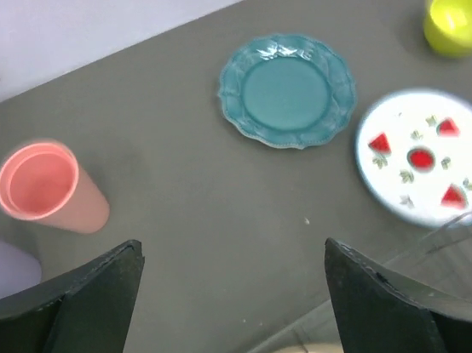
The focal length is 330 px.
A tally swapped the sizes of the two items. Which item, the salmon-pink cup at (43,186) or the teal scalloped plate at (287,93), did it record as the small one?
The teal scalloped plate
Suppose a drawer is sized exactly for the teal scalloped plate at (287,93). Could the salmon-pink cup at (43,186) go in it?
Yes
